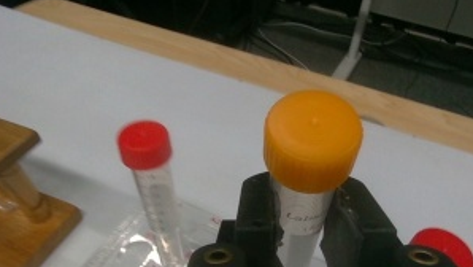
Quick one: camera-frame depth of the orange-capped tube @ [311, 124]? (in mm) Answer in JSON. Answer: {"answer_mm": 60}
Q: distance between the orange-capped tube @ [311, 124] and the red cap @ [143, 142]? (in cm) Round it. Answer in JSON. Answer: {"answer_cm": 10}
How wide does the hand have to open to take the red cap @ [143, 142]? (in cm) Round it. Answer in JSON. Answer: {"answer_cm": 2}
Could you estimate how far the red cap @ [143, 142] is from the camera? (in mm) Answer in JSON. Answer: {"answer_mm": 138}
